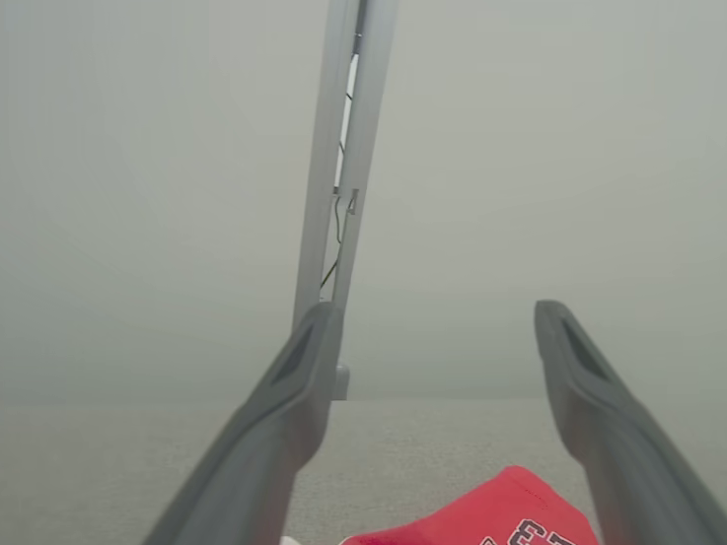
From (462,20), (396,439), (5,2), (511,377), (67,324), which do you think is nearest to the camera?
(396,439)

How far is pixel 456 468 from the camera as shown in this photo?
14.48 inches

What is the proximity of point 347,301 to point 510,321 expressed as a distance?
25.7cm

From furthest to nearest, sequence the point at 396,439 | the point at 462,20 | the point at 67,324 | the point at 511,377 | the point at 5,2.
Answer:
the point at 511,377 → the point at 67,324 → the point at 462,20 → the point at 5,2 → the point at 396,439

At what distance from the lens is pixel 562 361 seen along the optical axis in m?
0.08

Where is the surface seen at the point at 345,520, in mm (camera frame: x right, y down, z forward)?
(-10, 153, 312)

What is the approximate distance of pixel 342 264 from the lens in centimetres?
66.8

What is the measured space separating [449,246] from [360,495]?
41.3 centimetres

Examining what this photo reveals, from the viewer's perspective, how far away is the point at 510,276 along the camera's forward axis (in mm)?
714

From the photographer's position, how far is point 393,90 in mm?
595

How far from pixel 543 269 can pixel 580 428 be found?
683 mm

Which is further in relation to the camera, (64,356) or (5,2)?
(64,356)

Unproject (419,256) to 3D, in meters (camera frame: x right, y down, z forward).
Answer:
(0.079, -0.021, 0.683)

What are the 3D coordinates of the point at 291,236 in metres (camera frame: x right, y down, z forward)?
(-0.088, -0.046, 0.636)

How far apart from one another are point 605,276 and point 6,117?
0.79m

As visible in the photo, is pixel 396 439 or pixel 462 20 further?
pixel 462 20

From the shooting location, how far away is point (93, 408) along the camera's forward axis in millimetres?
404

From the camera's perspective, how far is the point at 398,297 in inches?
27.64

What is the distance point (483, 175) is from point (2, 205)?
0.55 meters

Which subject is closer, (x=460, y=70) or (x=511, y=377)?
(x=460, y=70)

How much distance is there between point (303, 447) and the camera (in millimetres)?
86

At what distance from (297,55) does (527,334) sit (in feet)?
1.71

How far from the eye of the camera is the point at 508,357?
770mm
